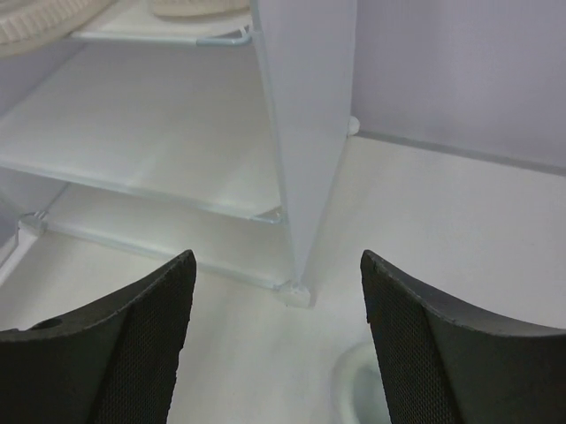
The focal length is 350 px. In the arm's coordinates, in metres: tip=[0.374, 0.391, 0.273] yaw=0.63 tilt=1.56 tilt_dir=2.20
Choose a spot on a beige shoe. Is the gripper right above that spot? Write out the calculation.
Beige shoe: pixel (32, 24)
Where the gripper would land: (306, 395)
Offset right in the image ≈ -0.122 m
Offset up in the image ≈ 0.114 m
Image right, in the arm's axes = (cos(yaw), sin(yaw)) = (cos(0.63), sin(0.63)) = (0.808, 0.589)
Image up, in the arm's axes = (-sin(yaw), cos(yaw)) = (-0.589, 0.808)
Move = offset right × image right + offset up × image up = -0.122 × (0.808, 0.589) + 0.114 × (-0.589, 0.808) = (-0.166, 0.020) m
Goal = tip + move = (0.374, 0.391) + (-0.166, 0.020) = (0.208, 0.411) m
Length of the move = √((-0.166)² + 0.020²) = 0.167 m
Lined up (within 0.02 m)? 0.167 ≥ 0.02, so no
